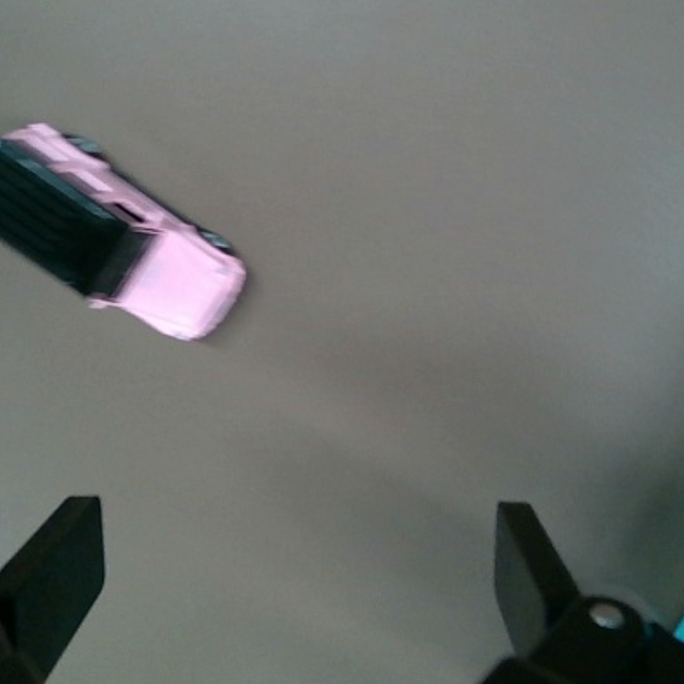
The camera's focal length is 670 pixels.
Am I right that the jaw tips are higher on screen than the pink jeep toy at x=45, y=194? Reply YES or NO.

NO.

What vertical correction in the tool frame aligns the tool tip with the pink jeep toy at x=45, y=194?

Up: 0.078 m.

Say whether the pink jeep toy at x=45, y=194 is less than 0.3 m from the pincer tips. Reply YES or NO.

YES.

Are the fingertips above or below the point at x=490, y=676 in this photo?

Above.

